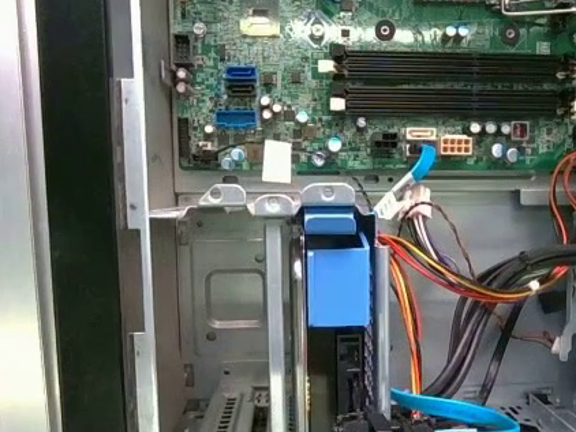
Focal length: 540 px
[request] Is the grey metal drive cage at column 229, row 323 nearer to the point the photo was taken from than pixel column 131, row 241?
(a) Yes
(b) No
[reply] b
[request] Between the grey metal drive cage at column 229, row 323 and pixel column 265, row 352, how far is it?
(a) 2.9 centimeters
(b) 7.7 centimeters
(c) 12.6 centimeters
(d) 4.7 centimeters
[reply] a
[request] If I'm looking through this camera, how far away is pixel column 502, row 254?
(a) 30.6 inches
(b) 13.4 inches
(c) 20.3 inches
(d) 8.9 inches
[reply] b
